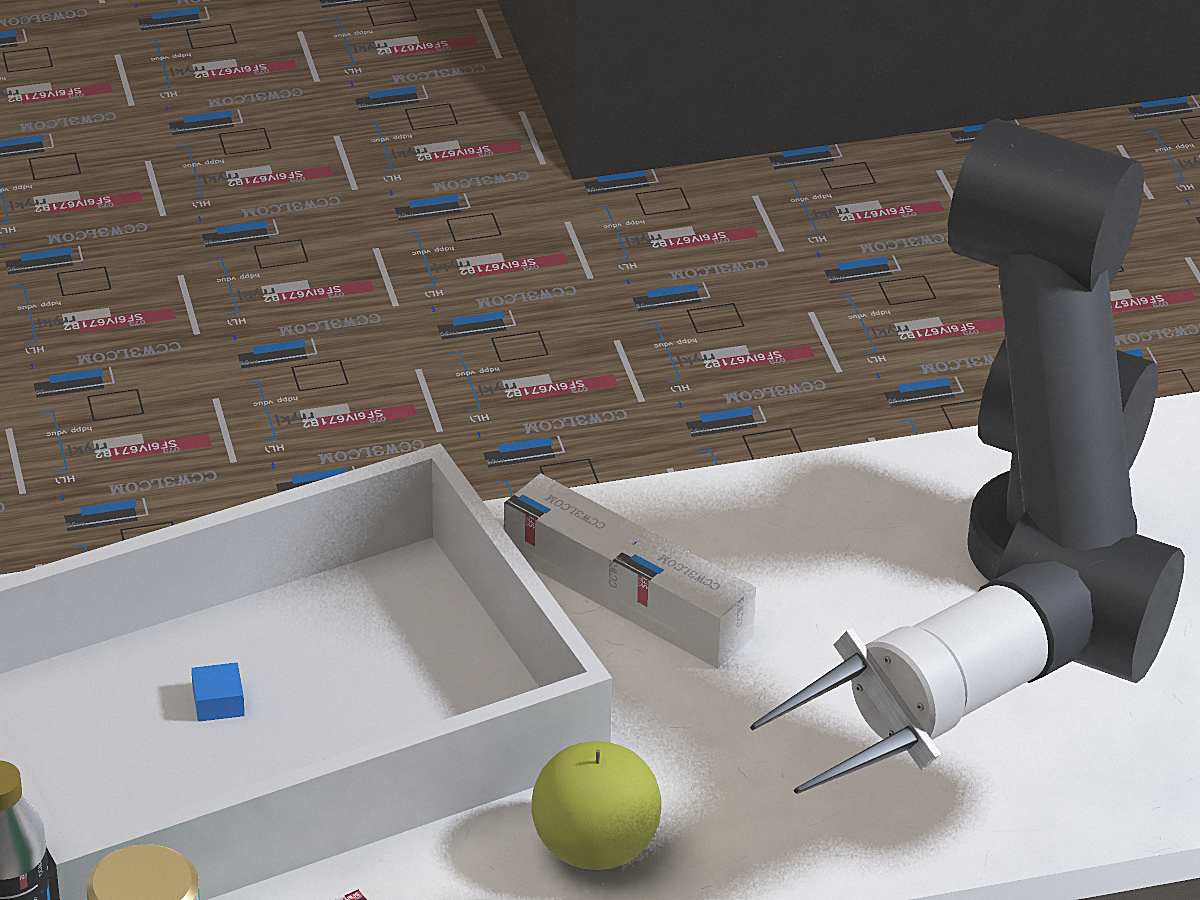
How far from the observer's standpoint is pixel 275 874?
97.66 inches

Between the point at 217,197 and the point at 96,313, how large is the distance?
253mm

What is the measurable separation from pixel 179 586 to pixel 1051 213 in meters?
0.658

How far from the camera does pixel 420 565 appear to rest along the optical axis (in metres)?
2.705

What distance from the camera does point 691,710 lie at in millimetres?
2605

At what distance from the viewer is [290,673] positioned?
262.0 centimetres

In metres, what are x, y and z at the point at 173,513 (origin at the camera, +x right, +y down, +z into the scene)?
(-0.452, 0.067, 4.151)

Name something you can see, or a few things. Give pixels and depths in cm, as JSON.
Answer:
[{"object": "box", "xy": [631, 570], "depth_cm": 264.0}]

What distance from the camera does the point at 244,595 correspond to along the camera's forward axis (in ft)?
8.781

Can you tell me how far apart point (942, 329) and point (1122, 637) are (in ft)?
6.699

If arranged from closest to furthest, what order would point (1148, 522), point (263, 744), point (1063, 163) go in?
point (1063, 163), point (263, 744), point (1148, 522)

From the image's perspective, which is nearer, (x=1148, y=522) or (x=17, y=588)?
(x=17, y=588)

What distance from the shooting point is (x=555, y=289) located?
446.0 cm

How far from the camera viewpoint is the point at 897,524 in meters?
2.753

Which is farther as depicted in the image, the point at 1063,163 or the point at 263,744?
the point at 263,744

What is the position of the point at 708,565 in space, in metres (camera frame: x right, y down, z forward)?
(0.073, 0.078, 2.644)

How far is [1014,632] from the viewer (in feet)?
7.739

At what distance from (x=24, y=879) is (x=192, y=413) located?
6.381 ft
